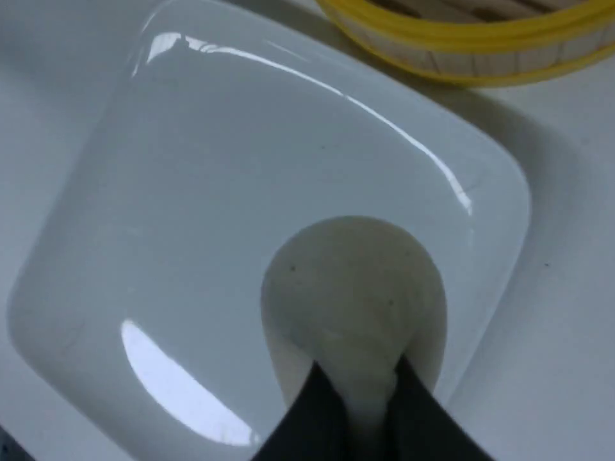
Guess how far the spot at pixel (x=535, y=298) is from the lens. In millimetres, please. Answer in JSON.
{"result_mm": 290}
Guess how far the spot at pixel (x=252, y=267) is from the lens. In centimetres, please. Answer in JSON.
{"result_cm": 35}
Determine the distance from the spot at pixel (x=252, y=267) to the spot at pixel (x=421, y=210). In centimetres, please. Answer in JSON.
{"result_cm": 11}
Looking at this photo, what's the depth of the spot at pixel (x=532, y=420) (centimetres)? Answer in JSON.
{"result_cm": 28}
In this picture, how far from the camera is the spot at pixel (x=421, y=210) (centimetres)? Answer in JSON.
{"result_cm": 31}
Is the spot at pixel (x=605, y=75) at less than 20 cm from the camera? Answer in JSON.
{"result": false}
